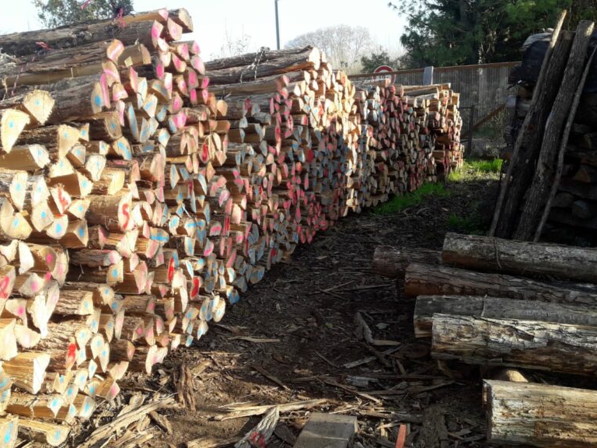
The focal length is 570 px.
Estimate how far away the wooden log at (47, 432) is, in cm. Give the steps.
Opposite edges: (18, 427), (67, 437)
Real span ≈ 27.5 cm
Span in the image = √((67 - 18)² + (437 - 427)²) = 50 px
Distance = focal length × real span / span in the image = 570 × 27.5 / 50 = 313.5 cm
